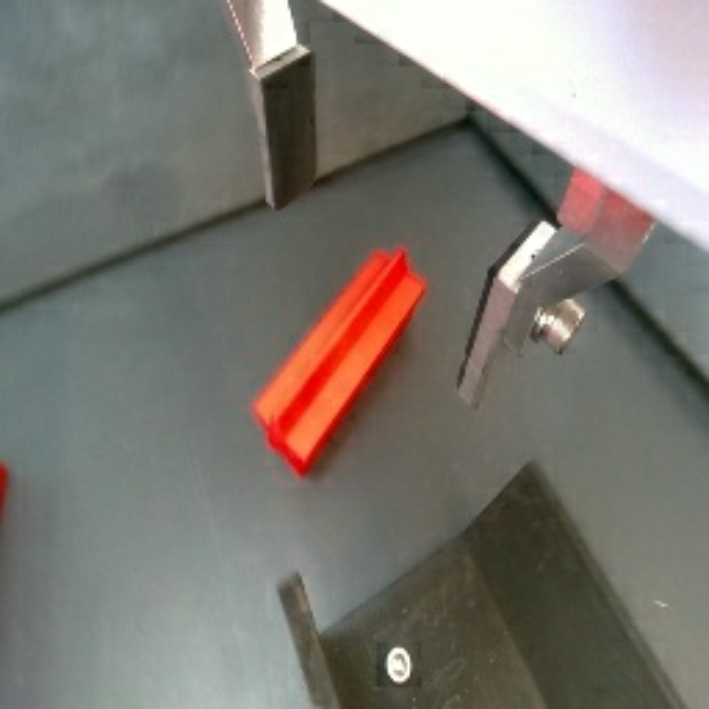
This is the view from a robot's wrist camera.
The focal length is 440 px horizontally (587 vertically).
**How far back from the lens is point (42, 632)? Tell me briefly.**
From the lens, point (42, 632) is about 7.2 in away.

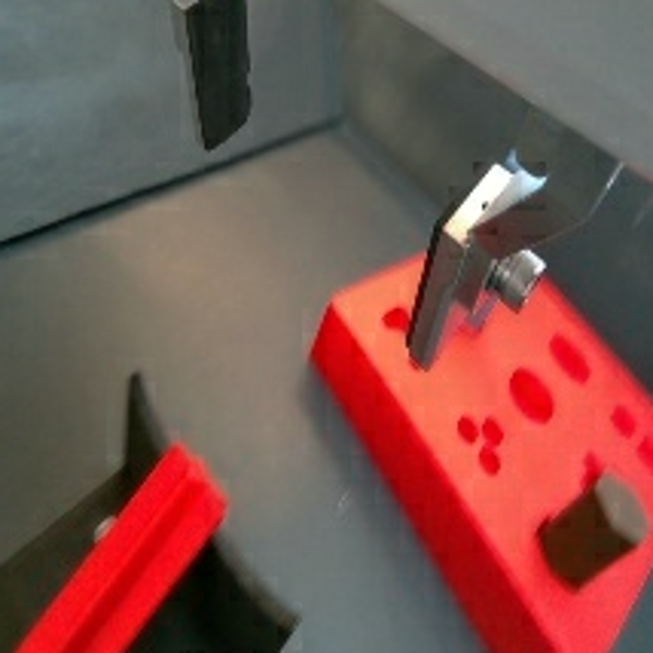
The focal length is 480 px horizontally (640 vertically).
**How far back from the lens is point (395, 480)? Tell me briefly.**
From the lens, point (395, 480) is about 13.4 in away.

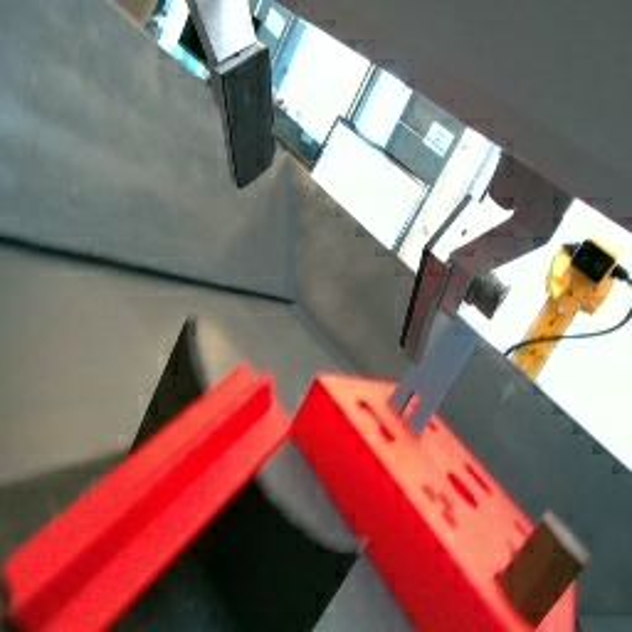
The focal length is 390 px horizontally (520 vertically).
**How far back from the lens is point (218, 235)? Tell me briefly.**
From the lens, point (218, 235) is about 19.3 in away.

